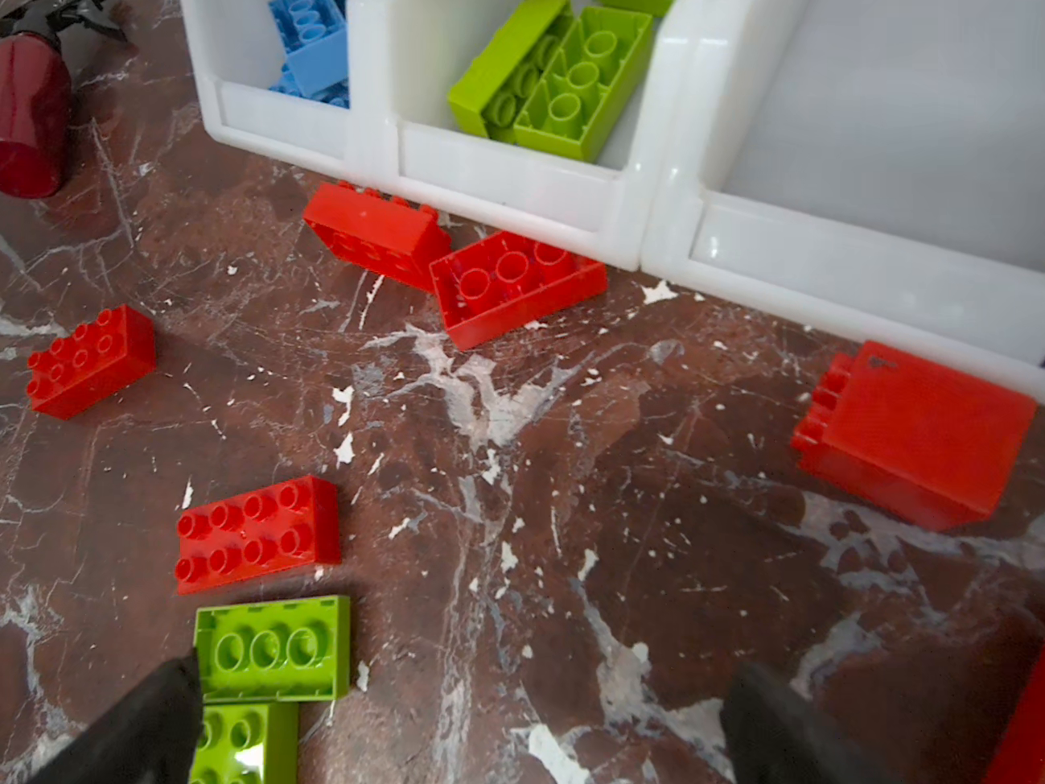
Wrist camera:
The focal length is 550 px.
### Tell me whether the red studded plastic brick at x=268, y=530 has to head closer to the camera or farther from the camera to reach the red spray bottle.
Farther.

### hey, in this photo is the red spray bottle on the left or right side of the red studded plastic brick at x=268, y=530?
Left.

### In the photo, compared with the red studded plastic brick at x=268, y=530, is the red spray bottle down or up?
Up.

